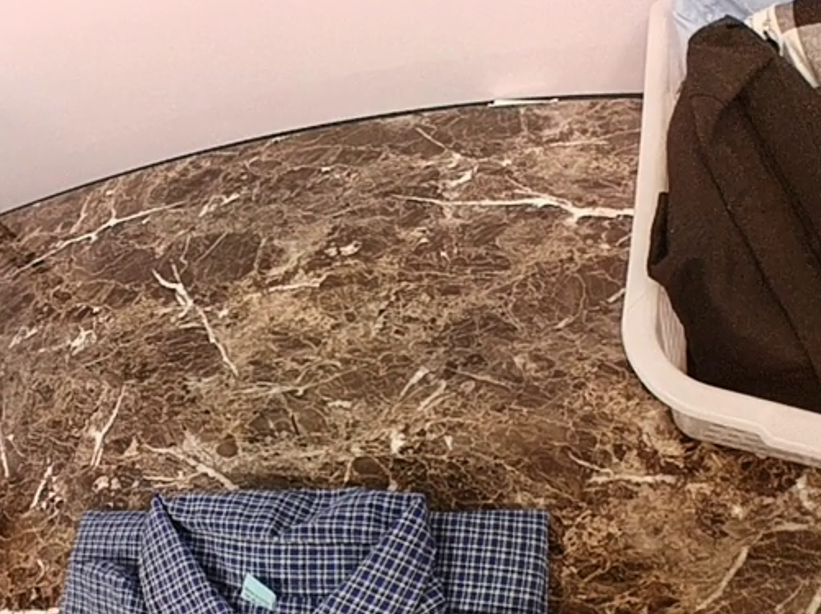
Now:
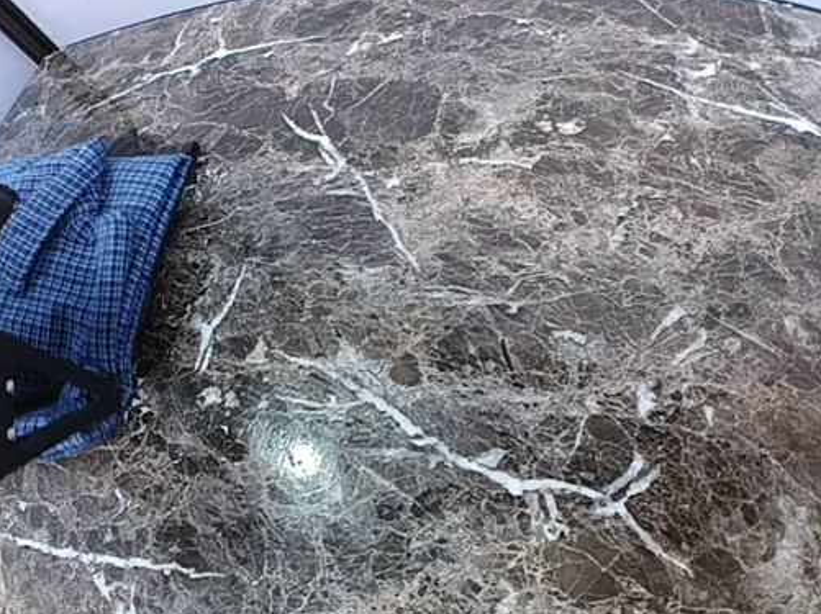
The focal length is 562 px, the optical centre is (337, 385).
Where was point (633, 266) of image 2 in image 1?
[388, 344]
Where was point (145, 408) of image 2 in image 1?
[57, 498]
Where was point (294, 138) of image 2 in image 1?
[159, 287]
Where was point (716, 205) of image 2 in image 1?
[459, 284]
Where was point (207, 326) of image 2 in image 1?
[99, 433]
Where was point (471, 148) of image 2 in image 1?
[277, 278]
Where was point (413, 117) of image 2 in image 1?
[240, 261]
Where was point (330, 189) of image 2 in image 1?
[181, 324]
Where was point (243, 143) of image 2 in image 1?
[125, 295]
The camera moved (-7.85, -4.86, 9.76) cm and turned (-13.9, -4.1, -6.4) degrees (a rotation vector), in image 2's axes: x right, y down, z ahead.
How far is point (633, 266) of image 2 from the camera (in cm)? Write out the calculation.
Same point in image 1: (388, 344)
Lens distortion: too large to triangulate
Estimated depth ≈ 24.4 cm
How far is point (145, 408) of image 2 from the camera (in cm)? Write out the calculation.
Same point in image 1: (57, 498)
Lens distortion: too large to triangulate
Estimated depth ≈ 32.3 cm
